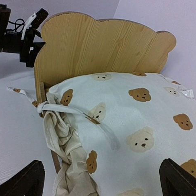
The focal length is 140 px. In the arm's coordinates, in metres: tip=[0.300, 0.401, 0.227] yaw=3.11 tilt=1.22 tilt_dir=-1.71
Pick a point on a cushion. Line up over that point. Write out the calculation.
Cushion: pixel (147, 123)
Where the gripper would land: (80, 185)
Gap right in the picture ≈ 0.078 m
Gap up in the picture ≈ 0.076 m
Picture right, in the arm's axes = (cos(yaw), sin(yaw)) = (cos(3.11), sin(3.11)) = (-1.000, 0.032)
Picture up, in the arm's axes = (-sin(yaw), cos(yaw)) = (-0.032, -1.000)
Move = gap right * picture right + gap up * picture up = 0.078 * (-1.000, 0.032) + 0.076 * (-0.032, -1.000) = (-0.080, -0.074) m
Target = tip + move = (0.300, 0.401) + (-0.080, -0.074) = (0.220, 0.327) m
Distance to move = sqrt((-0.080)^2 + (-0.074)^2) = 0.109 m
Lined up already (within 0.02 m)? 0.109 >= 0.02, so no
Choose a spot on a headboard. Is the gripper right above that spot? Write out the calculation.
Headboard: pixel (98, 45)
Where the gripper would land: (80, 185)
Gap right in the picture ≈ 0.001 m
Gap up in the picture ≈ 0.243 m
Picture right, in the arm's axes = (cos(yaw), sin(yaw)) = (cos(3.11), sin(3.11)) = (-1.000, 0.032)
Picture up, in the arm's axes = (-sin(yaw), cos(yaw)) = (-0.032, -1.000)
Move = gap right * picture right + gap up * picture up = 0.001 * (-1.000, 0.032) + 0.243 * (-0.032, -1.000) = (-0.009, -0.243) m
Target = tip + move = (0.300, 0.401) + (-0.009, -0.243) = (0.291, 0.158) m
Distance to move = sqrt((-0.009)^2 + (-0.243)^2) = 0.243 m
Lined up (within 0.02 m)? 0.243 >= 0.02, so no
